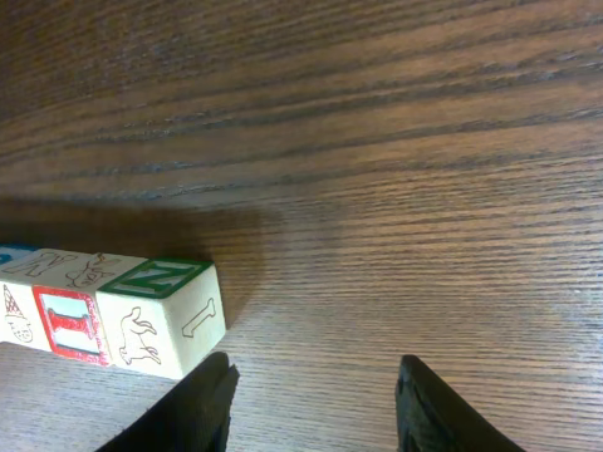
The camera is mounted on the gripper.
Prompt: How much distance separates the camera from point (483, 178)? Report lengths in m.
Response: 0.109m

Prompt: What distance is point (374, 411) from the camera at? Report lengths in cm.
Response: 14.8cm

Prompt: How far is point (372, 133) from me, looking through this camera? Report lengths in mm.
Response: 116mm

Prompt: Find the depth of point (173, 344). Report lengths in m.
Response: 0.132m

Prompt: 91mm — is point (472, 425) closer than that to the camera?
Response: yes

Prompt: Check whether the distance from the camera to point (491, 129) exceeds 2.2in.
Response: yes

